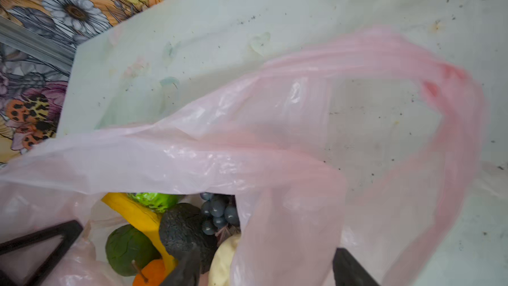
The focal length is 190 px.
1. Hooking the orange @ [156, 266] and towing it leftward across the picture would take it which way, away from the centre or toward the centre?
away from the centre
2. Would panning the wrist camera slightly right bring the orange @ [156, 266] nearer the image centre?
no
